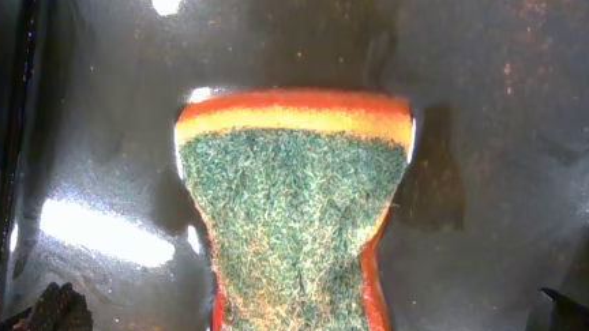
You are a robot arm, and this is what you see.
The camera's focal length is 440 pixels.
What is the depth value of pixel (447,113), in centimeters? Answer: ~11.5 cm.
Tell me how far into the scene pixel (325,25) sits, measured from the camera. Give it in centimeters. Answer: ~11.0 cm.
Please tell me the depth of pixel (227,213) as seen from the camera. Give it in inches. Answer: ~4.1 in.
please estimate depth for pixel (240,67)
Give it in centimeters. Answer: ~11.5 cm.
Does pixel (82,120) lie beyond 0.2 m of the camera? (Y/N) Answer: N.
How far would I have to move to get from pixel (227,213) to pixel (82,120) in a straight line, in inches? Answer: ~2.0 in.
